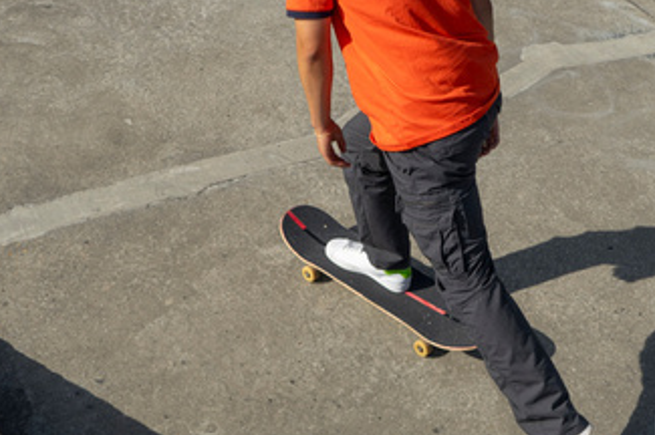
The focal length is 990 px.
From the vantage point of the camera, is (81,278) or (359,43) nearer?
(359,43)

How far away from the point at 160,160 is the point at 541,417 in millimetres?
2283

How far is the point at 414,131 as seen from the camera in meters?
3.18

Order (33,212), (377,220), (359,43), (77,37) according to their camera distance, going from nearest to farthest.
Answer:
(359,43) → (377,220) → (33,212) → (77,37)

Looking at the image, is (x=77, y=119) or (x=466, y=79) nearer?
(x=466, y=79)

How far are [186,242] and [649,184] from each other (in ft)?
7.16

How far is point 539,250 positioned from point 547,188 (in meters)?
0.44

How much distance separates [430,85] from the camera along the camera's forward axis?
3.11 meters

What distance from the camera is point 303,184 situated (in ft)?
15.1

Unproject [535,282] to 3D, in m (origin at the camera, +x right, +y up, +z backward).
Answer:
(0.87, -0.27, -4.17)

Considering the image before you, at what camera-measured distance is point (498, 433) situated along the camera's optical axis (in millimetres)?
3598

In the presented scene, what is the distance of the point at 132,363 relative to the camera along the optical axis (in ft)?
12.4

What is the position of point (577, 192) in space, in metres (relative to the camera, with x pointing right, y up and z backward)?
(1.16, 0.12, -4.62)

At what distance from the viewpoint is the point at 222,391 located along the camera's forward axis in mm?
3697

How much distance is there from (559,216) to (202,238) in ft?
5.26

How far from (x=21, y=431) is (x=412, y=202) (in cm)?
159

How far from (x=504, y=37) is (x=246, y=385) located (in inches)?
111

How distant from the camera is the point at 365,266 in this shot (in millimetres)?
3991

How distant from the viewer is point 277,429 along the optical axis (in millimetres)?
3575

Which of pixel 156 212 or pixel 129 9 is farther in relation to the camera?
pixel 129 9

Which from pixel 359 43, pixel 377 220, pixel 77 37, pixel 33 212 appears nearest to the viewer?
pixel 359 43

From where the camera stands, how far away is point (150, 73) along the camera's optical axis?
5.27 meters

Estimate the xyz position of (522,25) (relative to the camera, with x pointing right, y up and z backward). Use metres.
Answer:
(1.13, 1.12, -5.71)
